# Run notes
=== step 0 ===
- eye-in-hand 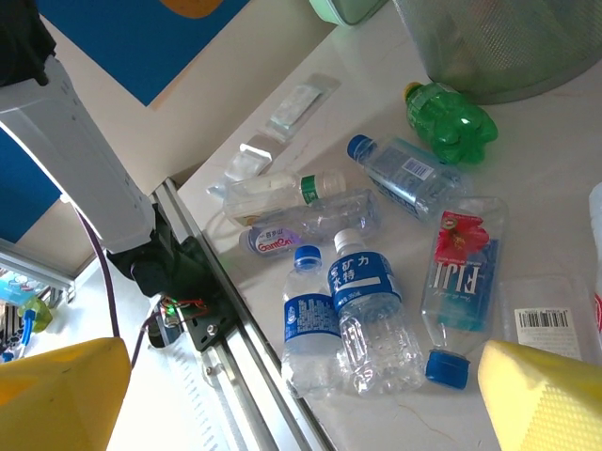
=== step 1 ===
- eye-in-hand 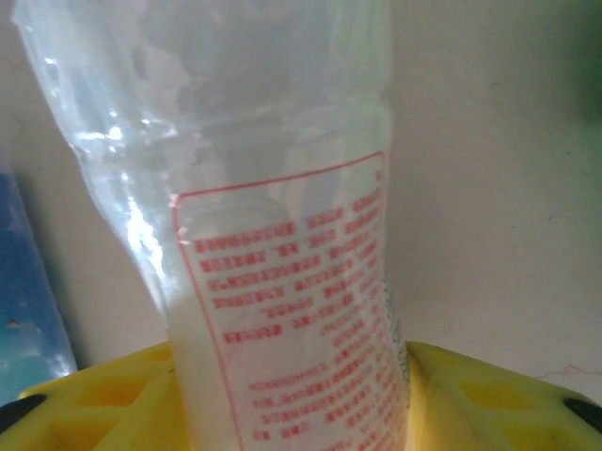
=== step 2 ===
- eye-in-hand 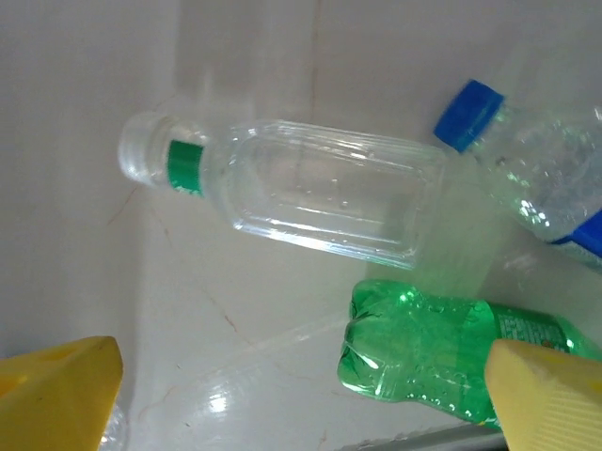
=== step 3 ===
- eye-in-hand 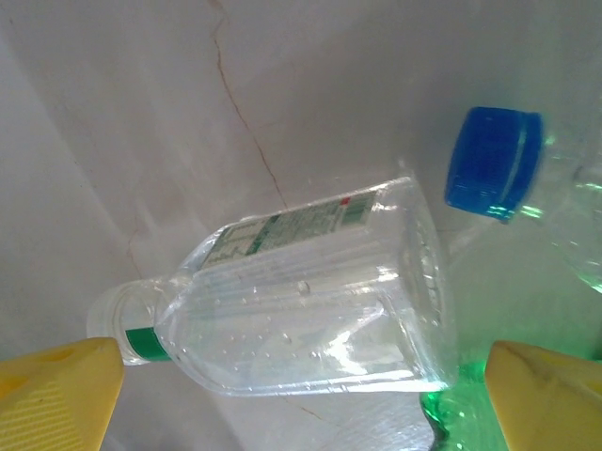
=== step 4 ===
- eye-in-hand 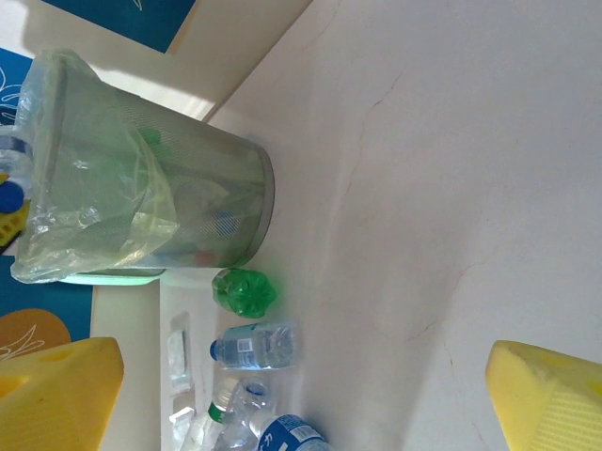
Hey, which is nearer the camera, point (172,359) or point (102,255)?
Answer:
point (102,255)
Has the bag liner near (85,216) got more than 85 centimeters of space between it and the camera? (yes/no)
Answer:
no
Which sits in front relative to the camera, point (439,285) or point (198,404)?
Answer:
point (439,285)
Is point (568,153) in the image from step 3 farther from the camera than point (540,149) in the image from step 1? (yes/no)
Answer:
yes
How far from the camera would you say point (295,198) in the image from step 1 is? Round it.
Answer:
5 centimeters
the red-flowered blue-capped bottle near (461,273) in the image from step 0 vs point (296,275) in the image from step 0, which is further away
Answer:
point (296,275) in the image from step 0
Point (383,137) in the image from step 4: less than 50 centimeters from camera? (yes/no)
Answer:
yes
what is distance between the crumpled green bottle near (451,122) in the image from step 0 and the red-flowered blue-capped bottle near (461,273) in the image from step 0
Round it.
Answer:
16 centimeters
